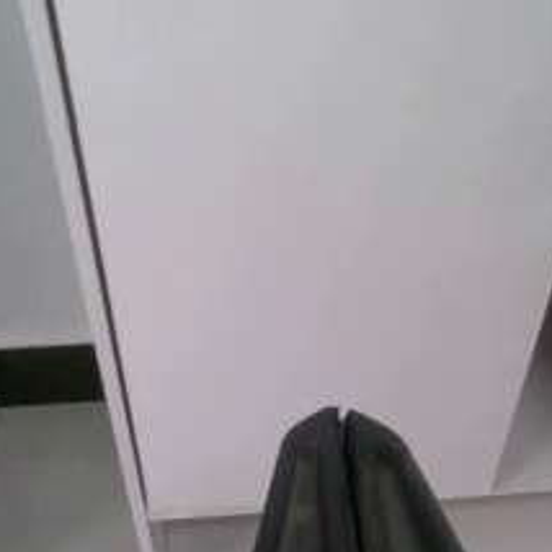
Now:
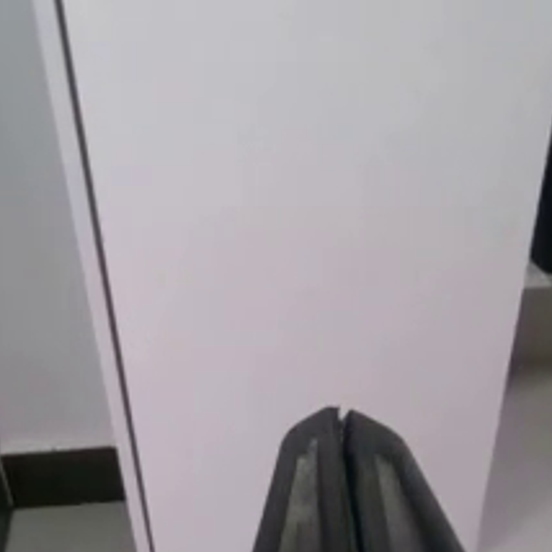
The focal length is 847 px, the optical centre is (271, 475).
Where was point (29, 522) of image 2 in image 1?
[9, 423]
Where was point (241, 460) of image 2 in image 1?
[244, 385]
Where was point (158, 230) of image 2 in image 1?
[154, 122]
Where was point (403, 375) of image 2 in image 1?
[433, 295]
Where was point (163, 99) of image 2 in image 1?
out of view
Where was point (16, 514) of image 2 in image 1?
out of view
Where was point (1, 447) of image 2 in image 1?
out of view
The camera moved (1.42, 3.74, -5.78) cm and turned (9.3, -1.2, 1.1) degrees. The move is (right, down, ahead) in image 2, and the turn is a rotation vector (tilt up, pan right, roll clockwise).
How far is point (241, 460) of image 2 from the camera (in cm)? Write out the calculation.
Match in image 1: (244, 385)
Lens distortion: small
Without the rotation = (244, 385) rotated by (-9.3, 1.2, -1.1) degrees = (261, 523)
Shift in y = 523 - 460 = 63 px
Pixels from centre = 523 - 475 = 48 px
Depth = (focal length * move down - pixels from centre * move ahead) / shift = (847 * 3.74 - 48 * (-5.78)) / 63 = (3167.78 - (-277.44)) / 63 = 3445.22 / 63 = 54.7 cm
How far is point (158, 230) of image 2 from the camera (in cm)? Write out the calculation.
Match in image 1: (154, 122)
Lens distortion: small
Without the rotation = (154, 122) rotated by (-9.3, 1.2, -1.1) degrees = (172, 277)
Shift in y = 277 - 230 = 47 px
Pixels from centre = 277 - 475 = -198 px
Depth = (focal length * move down - pixels from centre * move ahead) / shift = (847 * 3.74 - (-198) * (-5.78)) / 47 = (3167.78 - 1144.44) / 47 = 2023.34 / 47 = 43.0 cm
